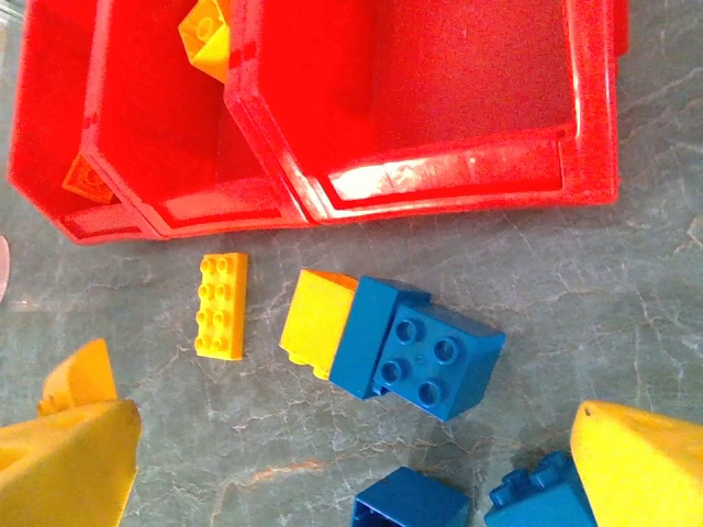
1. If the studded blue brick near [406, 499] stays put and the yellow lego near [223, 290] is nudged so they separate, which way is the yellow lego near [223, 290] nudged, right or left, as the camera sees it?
left
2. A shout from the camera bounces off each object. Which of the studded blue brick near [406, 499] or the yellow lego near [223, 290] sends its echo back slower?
the yellow lego
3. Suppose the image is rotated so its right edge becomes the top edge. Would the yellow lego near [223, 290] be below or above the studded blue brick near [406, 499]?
below
